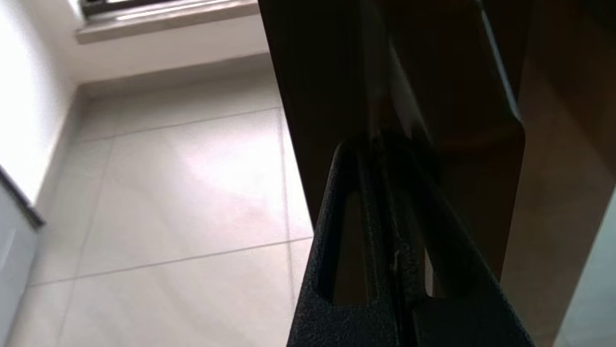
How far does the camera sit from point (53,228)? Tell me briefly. Maybe 1.42 meters.
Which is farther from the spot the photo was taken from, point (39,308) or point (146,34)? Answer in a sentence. Point (146,34) is the farther one.
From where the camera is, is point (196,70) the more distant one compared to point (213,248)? yep
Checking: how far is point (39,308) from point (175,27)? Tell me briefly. Close to 0.97 meters.
